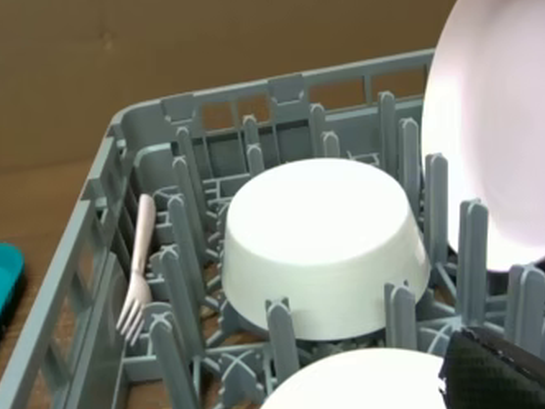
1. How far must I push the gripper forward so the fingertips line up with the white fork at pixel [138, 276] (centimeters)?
About 23.0cm
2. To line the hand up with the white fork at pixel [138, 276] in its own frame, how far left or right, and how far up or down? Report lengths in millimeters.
Left: 40mm, down: 156mm
